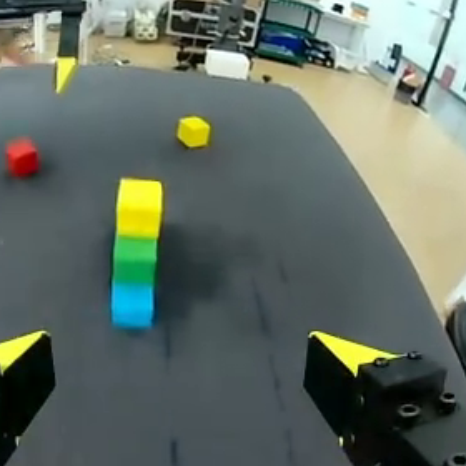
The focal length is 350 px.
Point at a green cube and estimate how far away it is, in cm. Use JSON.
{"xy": [135, 252], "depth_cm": 24.9}
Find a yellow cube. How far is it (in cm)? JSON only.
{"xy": [138, 210], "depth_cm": 24.4}
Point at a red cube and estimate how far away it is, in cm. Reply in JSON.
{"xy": [24, 160], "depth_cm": 37.6}
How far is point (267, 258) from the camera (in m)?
0.345
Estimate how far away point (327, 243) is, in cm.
37.5
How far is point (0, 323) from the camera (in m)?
0.245
